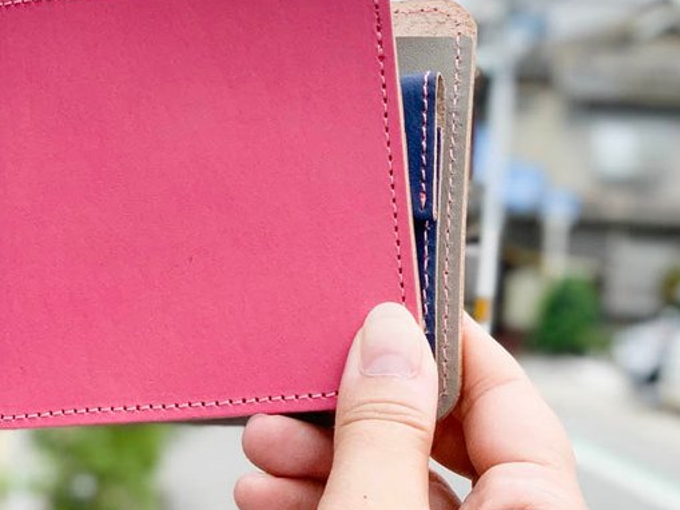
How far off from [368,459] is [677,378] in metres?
9.42

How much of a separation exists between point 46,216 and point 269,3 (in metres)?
0.16

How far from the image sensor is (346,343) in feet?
1.97

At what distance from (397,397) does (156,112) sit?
0.19 metres

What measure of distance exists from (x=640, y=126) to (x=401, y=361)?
17.6 meters

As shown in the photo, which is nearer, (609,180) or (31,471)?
(31,471)

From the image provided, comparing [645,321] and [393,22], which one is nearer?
[393,22]

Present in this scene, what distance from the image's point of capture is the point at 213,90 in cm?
59

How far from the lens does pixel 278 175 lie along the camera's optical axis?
0.59 m

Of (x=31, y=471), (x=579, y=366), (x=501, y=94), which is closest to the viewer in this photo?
(x=501, y=94)

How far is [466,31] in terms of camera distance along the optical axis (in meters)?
0.63

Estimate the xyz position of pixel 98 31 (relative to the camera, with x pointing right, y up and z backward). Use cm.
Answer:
(-13, 12, -59)

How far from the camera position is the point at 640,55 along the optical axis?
17.7 m

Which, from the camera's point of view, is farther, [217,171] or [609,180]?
[609,180]

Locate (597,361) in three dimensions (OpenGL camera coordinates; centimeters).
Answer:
(249, -103, -1124)

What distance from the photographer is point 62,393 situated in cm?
62

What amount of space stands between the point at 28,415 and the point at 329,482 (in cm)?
17

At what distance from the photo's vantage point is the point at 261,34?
1.91 feet

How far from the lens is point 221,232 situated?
598mm

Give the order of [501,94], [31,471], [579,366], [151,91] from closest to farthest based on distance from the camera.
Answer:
[151,91], [501,94], [31,471], [579,366]

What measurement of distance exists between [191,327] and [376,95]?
0.15 m

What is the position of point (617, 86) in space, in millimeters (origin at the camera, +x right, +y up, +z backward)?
(3934, 2396, -16335)

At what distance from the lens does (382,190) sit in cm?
58
